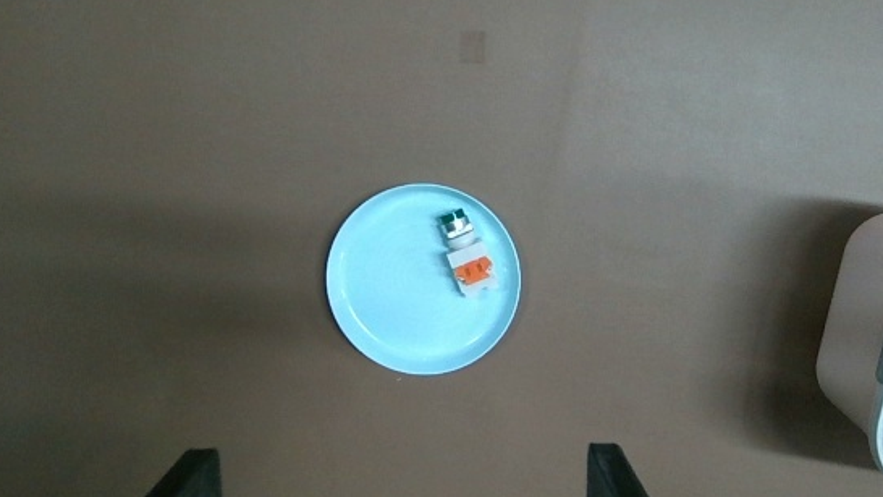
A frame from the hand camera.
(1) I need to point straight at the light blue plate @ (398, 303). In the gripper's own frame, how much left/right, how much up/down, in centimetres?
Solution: 4.0 cm to the left, 5.6 cm down
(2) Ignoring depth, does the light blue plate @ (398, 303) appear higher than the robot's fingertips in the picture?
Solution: yes
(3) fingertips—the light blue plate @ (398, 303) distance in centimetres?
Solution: 44.8 cm
